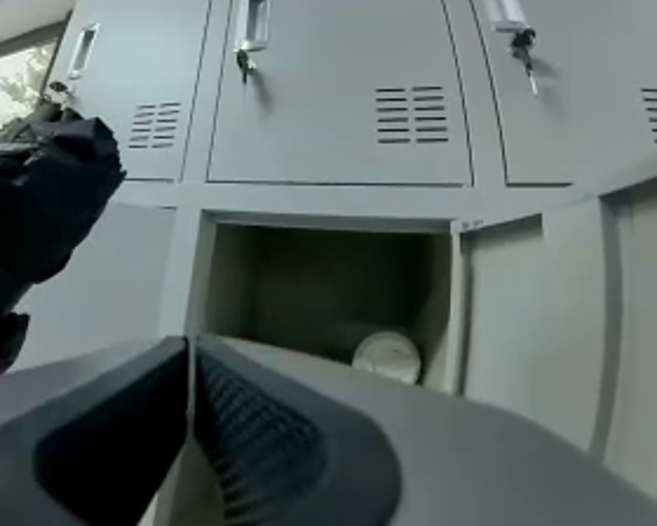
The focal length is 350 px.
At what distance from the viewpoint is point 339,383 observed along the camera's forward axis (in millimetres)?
91

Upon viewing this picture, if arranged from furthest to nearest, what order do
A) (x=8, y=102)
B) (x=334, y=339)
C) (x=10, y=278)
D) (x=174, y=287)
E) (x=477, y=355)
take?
(x=8, y=102) → (x=334, y=339) → (x=174, y=287) → (x=477, y=355) → (x=10, y=278)

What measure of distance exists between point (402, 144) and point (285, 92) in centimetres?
13.4

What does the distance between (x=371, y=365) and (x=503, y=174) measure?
29.5 cm

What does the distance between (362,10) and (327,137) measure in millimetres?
164

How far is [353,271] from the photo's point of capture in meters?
0.705

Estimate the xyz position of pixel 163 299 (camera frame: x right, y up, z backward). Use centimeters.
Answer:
(-16.7, -4.5, -34.9)

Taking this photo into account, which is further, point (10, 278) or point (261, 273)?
point (261, 273)

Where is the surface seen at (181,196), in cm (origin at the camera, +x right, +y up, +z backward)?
(-15.4, 6.8, -35.4)

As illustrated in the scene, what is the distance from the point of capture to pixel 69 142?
129 millimetres

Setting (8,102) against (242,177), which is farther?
(8,102)

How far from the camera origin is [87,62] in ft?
1.249

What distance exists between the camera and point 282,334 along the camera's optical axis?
71.0cm

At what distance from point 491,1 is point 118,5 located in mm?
529

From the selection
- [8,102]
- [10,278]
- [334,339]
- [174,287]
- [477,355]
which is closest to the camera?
[10,278]

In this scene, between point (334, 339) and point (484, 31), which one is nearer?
point (484, 31)

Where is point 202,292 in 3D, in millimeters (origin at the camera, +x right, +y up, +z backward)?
(-129, -35, -367)

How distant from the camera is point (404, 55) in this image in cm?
34.5

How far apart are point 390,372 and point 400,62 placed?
384mm

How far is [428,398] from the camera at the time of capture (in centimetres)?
9.1

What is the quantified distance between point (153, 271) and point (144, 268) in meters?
0.011

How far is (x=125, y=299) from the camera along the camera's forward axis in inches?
13.30

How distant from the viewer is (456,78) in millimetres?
340
